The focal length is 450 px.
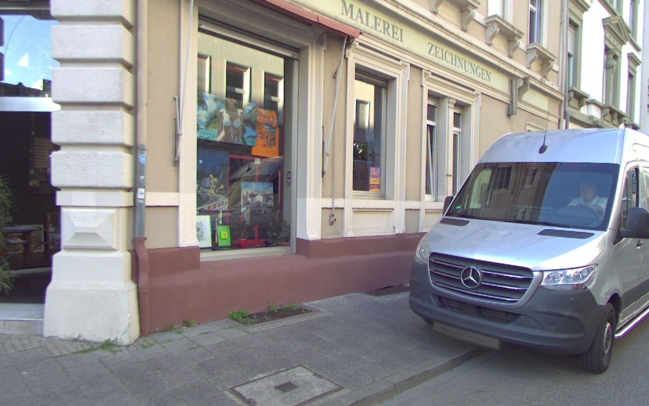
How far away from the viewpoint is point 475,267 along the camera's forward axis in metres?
4.47

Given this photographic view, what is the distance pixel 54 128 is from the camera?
14.4 feet

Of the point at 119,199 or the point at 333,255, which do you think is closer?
the point at 119,199

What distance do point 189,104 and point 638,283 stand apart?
5.43m

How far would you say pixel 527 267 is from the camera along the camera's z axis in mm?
4209

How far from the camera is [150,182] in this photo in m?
4.85

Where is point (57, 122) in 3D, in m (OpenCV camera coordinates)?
(-2.71, -0.78, 4.45)

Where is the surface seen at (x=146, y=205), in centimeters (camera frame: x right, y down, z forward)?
(-192, 2, 472)

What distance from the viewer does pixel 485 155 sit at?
20.0 ft

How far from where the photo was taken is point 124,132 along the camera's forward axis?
448 cm

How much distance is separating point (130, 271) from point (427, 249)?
3247 millimetres

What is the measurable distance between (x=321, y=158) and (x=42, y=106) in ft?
11.8

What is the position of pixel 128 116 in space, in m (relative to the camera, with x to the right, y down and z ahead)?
(-2.01, -0.85, 4.52)

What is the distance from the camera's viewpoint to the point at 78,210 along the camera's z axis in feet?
14.7

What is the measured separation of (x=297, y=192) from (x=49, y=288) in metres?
3.45

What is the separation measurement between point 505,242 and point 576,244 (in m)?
0.60

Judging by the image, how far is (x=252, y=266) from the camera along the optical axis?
18.8 ft

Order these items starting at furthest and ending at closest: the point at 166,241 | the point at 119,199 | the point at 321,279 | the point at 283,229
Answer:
the point at 283,229
the point at 321,279
the point at 166,241
the point at 119,199

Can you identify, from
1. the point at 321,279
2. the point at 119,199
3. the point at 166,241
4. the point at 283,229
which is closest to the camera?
the point at 119,199

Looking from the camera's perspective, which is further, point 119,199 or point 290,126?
point 290,126

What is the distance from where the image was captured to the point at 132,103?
465cm

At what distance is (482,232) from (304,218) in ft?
8.94

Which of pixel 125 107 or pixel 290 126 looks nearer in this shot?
pixel 125 107
